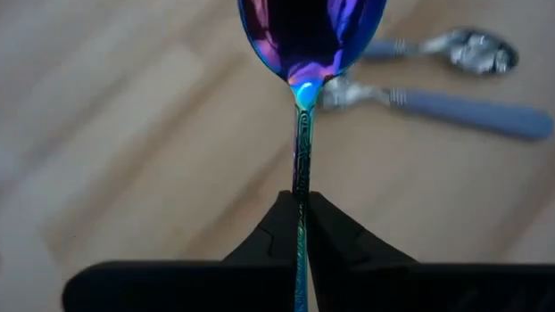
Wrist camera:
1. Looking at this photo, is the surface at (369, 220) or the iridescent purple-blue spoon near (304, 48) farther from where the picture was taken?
The surface at (369, 220).
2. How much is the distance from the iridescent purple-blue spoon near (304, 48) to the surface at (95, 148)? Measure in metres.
0.190 m.
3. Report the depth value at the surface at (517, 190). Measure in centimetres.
17.0 cm.
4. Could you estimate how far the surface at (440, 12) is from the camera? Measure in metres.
0.214 m.
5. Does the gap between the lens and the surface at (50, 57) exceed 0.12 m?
Yes.
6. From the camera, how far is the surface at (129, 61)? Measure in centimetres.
23.2 cm.
